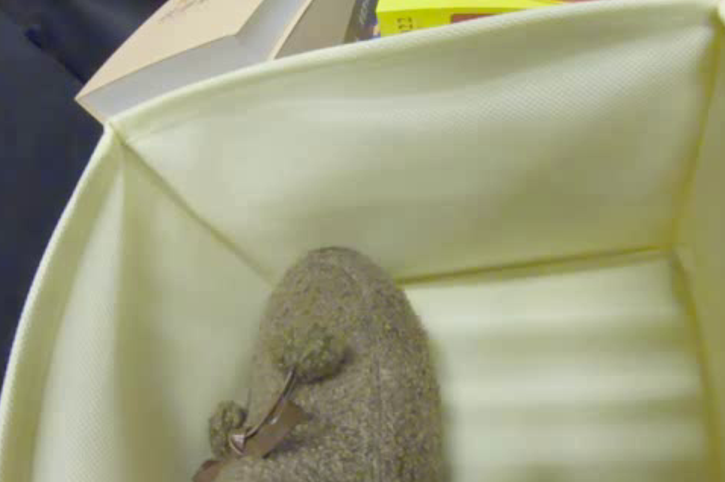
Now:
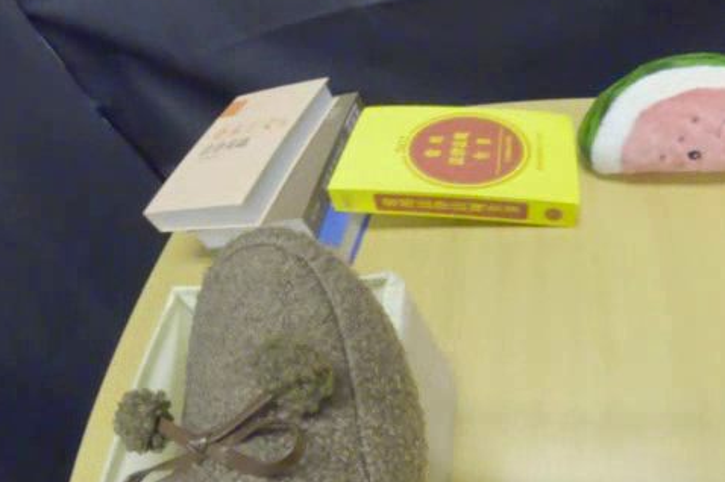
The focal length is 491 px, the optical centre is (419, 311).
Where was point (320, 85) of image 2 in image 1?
out of view
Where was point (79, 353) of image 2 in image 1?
hidden
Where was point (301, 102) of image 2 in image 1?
out of view
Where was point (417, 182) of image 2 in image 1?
out of view
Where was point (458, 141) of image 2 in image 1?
out of view
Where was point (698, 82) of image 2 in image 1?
out of view
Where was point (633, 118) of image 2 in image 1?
out of view
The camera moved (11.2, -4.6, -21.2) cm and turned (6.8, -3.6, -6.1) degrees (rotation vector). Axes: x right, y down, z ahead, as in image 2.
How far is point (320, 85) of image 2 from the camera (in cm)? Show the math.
In image 1: out of view, so can't triangulate
Depth by eye: about 61.1 cm
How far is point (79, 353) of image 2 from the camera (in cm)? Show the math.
In image 1: hidden, so can't triangulate
Depth by eye: about 82.7 cm
